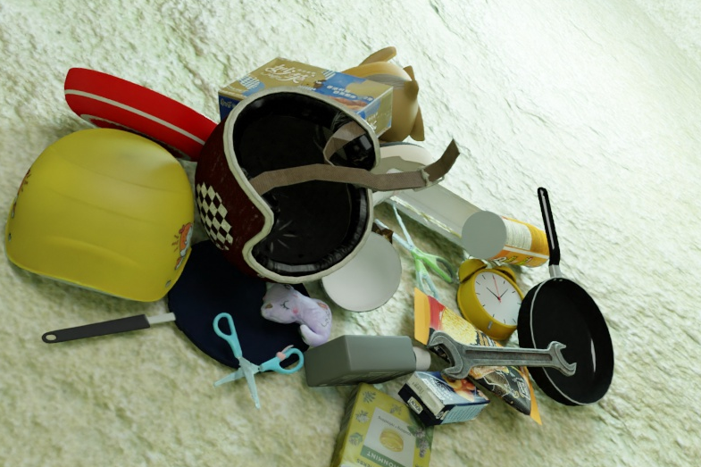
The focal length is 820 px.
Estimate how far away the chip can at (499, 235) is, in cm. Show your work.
Opposite edges: (461, 230), (549, 249)
Physical span across the line of sight ~ 14.6 cm
Span in pixels = sqrt((549 - 461)**2 + (249 - 230)**2) = 90 px
Depth = focal length * physical span / span in pixels = 820 * 14.6 / 90 = 133.0 cm
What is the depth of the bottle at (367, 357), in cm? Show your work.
Opposite edges: (304, 362), (430, 355)
Physical span across the line of sight ~ 16.1 cm
Span in pixels = sqrt((430 - 304)**2 + (362 - 355)**2) = 126 px
Depth = focal length * physical span / span in pixels = 820 * 16.1 / 126 = 104.8 cm
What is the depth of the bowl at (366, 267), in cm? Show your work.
Opposite edges: (336, 305), (395, 248)
Physical span across the line of sight ~ 11.3 cm
Span in pixels = sqrt((395 - 336)**2 + (305 - 248)**2) = 82 px
Depth = focal length * physical span / span in pixels = 820 * 11.3 / 82 = 113.0 cm
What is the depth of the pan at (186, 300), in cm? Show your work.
Opposite edges: (43, 337), (307, 348)
Physical span across the line of sight ~ 31.6 cm
Span in pixels = sqrt((307 - 43)**2 + (348 - 337)**2) = 264 px
Depth = focal length * physical span / span in pixels = 820 * 31.6 / 264 = 98.2 cm
